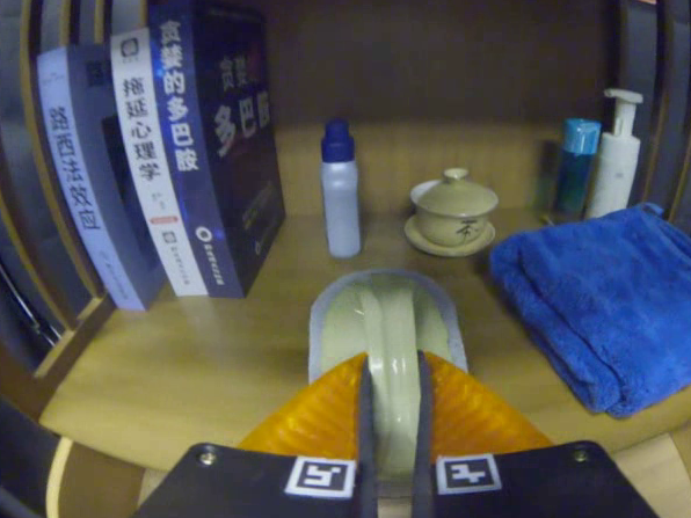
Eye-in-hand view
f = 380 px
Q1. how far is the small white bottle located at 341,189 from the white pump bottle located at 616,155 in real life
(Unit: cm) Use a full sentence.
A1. Between the white pump bottle located at 616,155 and the small white bottle located at 341,189, the distance is 27.3 cm.

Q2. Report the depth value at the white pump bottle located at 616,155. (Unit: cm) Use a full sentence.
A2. Along the camera's viewing axis, the white pump bottle located at 616,155 is 29.0 cm out.

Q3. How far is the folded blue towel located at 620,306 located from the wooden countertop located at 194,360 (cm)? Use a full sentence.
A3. distance from the folded blue towel located at 620,306 to the wooden countertop located at 194,360 is roughly 28.8 cm

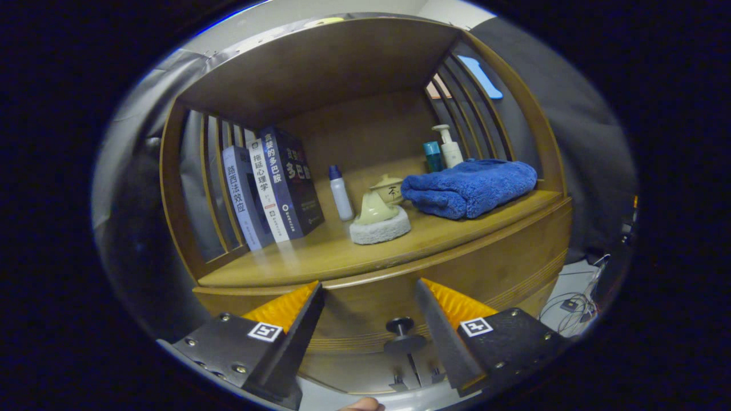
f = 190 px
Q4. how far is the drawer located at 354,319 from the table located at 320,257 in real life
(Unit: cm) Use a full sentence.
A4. Between the table located at 320,257 and the drawer located at 354,319, the distance is 9.1 cm.

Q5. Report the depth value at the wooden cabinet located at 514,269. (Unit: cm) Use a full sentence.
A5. Along the camera's viewing axis, the wooden cabinet located at 514,269 is 14.6 cm out.

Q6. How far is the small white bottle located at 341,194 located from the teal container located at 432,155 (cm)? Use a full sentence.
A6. distance from the small white bottle located at 341,194 to the teal container located at 432,155 is roughly 23.6 cm

